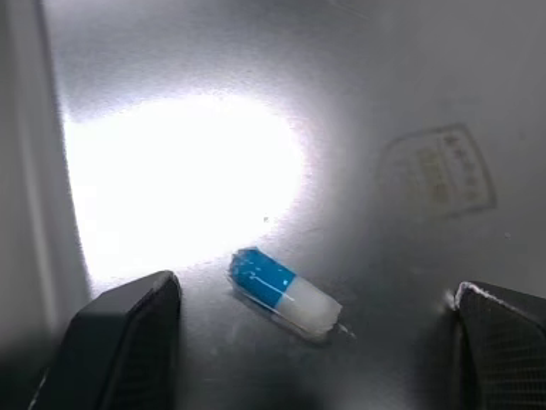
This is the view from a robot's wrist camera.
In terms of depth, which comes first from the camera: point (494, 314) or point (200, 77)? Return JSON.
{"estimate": "point (494, 314)"}
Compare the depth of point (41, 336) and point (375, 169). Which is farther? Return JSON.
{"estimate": "point (375, 169)"}
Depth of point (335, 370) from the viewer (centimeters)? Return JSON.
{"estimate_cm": 10.0}
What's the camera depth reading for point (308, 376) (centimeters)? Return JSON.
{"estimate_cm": 9.9}
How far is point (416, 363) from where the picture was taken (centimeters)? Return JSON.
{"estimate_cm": 10.1}
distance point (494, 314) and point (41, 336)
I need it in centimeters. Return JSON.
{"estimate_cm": 7.5}
